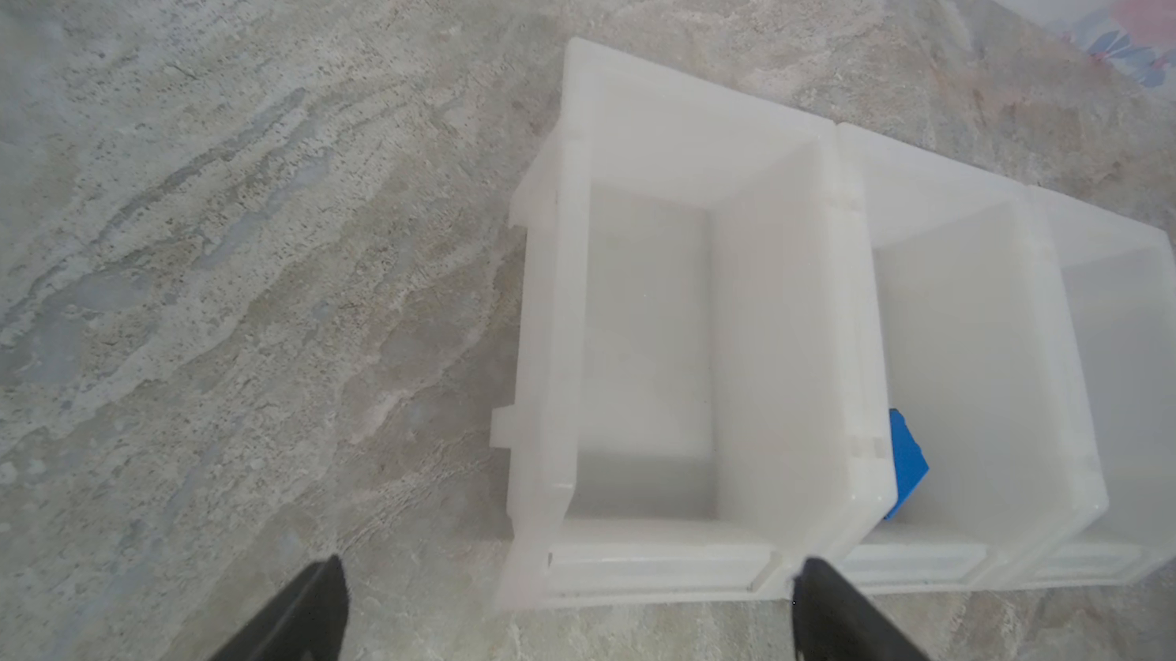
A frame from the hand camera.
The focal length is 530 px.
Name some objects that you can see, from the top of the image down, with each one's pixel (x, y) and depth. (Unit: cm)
- white plastic bin: [983, 369]; 26.2 cm
- white plastic bin: [697, 411]; 25.8 cm
- blue object: [911, 466]; 25.4 cm

